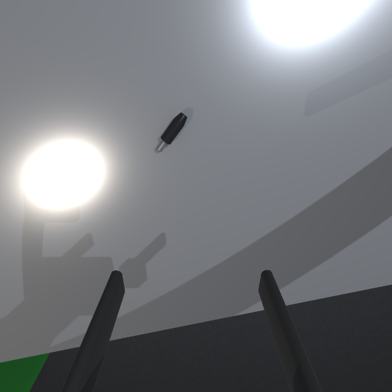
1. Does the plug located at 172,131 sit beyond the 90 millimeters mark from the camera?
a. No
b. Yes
b
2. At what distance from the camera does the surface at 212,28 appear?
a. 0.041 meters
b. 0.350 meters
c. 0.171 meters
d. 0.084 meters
c
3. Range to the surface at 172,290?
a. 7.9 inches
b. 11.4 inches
b
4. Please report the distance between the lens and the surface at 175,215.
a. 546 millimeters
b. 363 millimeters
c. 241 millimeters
c
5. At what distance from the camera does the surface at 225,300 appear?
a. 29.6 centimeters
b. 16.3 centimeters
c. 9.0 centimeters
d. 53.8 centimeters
a
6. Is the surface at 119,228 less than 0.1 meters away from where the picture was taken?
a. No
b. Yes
a
